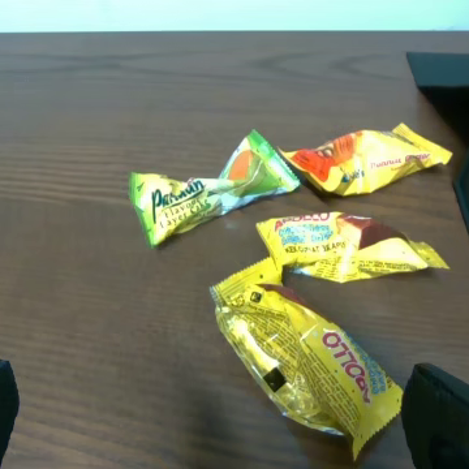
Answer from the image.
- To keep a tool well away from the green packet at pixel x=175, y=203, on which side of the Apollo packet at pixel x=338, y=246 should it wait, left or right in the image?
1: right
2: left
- 1
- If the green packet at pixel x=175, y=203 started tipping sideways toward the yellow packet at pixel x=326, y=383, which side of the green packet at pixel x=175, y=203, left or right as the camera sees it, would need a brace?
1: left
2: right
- 2
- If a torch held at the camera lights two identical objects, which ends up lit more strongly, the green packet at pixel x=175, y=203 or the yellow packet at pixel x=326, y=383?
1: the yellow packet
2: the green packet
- 1
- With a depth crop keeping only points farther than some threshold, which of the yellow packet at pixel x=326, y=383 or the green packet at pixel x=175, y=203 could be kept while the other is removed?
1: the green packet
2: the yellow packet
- 1
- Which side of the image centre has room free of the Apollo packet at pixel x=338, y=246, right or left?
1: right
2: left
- 2
